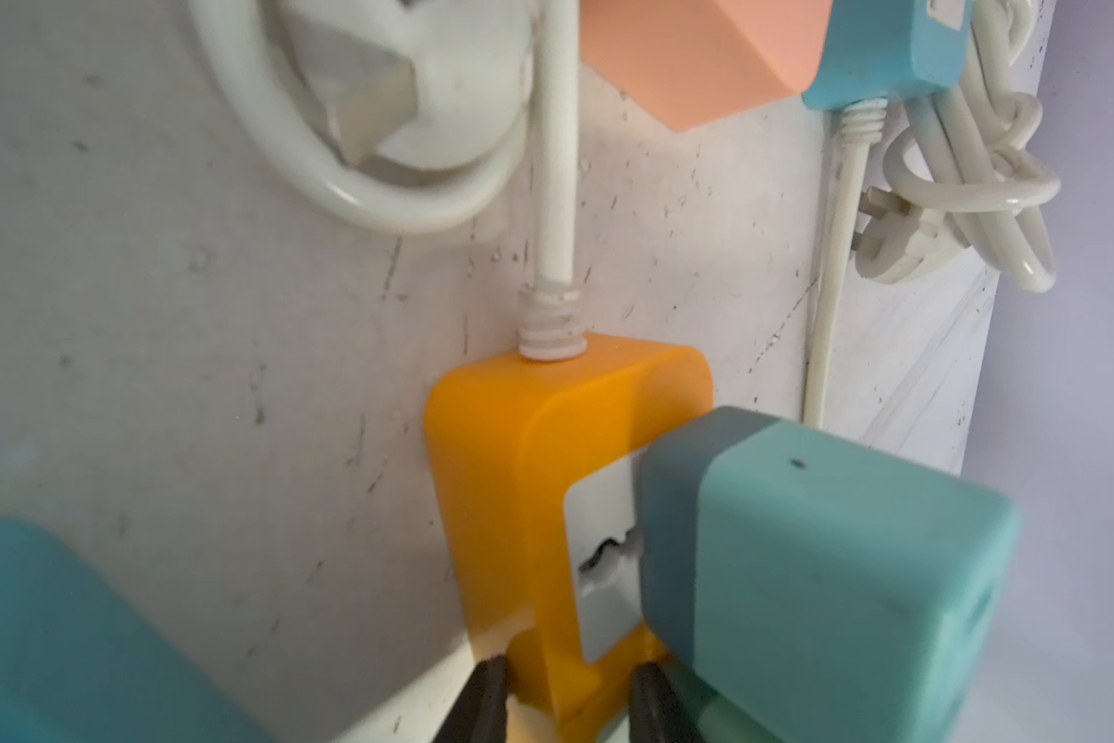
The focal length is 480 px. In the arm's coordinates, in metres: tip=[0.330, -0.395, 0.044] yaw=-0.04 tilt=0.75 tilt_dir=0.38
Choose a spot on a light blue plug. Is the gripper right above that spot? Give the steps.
Light blue plug: pixel (823, 556)
Where the gripper would land: (576, 688)
Gap right in the picture ≈ 0.005 m
Gap up in the picture ≈ 0.040 m
Picture right, in the arm's axes = (cos(yaw), sin(yaw)) = (cos(-0.04), sin(-0.04)) = (0.999, -0.040)
Picture up, in the arm's axes = (-sin(yaw), cos(yaw)) = (0.040, 0.999)
Move = gap right × picture right + gap up × picture up = 0.005 × (0.999, -0.040) + 0.040 × (0.040, 0.999) = (0.007, 0.040) m
Goal = tip + move = (0.330, -0.395) + (0.007, 0.040) = (0.337, -0.355) m
Length of the move = √(0.007² + 0.040²) = 0.041 m
Lined up (within 0.02 m)? 0.041 ≥ 0.02, so no
